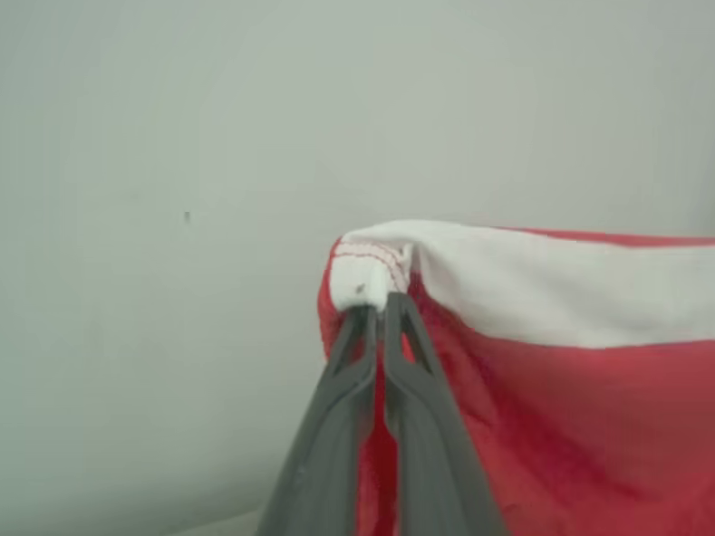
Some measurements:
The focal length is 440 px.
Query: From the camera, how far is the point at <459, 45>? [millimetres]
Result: It's about 410 millimetres away.
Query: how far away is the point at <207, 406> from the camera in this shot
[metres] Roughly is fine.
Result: 0.47 metres, roughly.
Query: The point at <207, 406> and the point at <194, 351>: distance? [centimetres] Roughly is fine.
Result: Estimated: 7 centimetres.
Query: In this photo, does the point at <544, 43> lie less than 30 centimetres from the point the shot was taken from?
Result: no
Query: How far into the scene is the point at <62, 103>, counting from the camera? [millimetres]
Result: The point at <62, 103> sits about 327 millimetres away.
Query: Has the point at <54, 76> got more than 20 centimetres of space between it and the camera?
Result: yes
